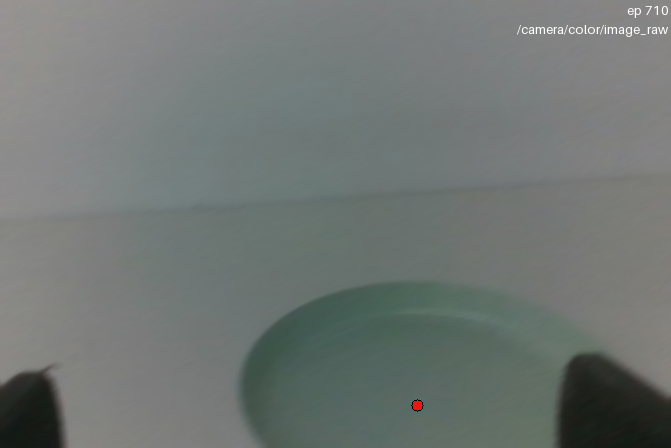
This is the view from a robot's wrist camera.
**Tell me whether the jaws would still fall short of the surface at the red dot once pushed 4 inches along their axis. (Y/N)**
Y

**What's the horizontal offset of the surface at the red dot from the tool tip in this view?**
About 2.5 inches right.

